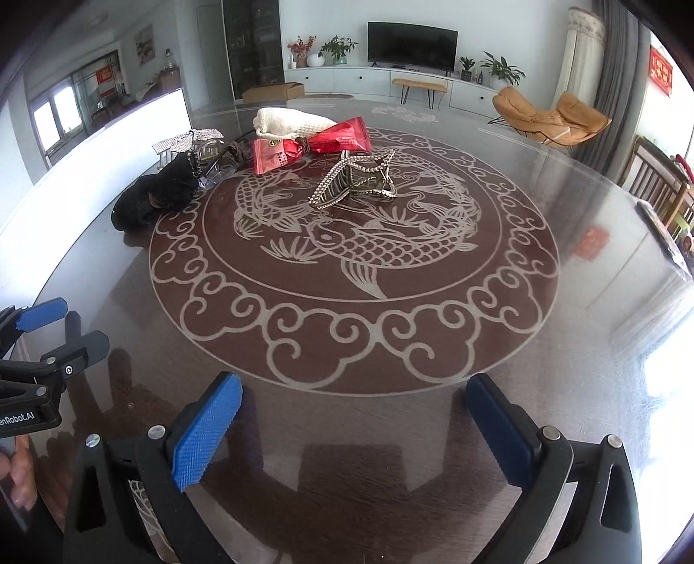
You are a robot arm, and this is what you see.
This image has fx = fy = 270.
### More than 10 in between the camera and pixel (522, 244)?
nope

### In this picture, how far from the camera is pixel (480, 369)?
approx. 4.7 in

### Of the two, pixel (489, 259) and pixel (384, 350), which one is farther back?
pixel (489, 259)

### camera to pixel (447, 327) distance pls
approx. 5.2 in

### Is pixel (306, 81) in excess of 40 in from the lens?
yep

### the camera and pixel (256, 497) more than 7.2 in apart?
nope

